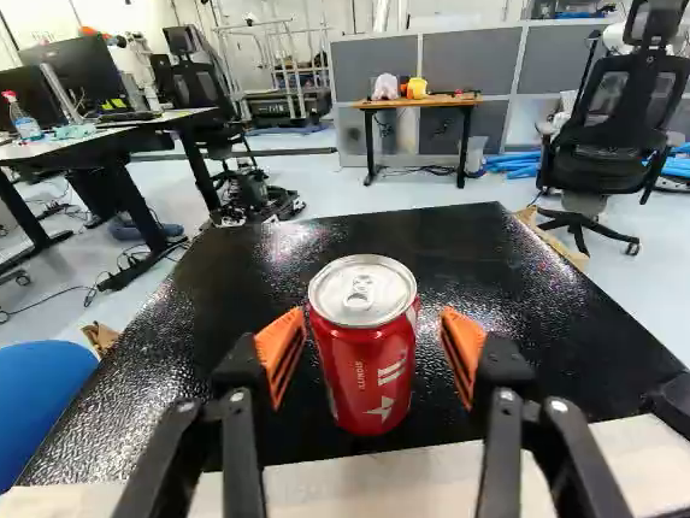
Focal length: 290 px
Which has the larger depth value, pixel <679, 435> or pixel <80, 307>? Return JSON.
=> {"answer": "pixel <80, 307>"}
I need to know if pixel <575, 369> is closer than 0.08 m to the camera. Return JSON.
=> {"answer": false}
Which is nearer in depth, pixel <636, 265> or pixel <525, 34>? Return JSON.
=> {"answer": "pixel <636, 265>"}
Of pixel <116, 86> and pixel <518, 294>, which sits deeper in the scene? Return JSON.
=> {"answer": "pixel <116, 86>"}
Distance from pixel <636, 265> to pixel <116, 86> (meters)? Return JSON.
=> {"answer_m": 3.12}
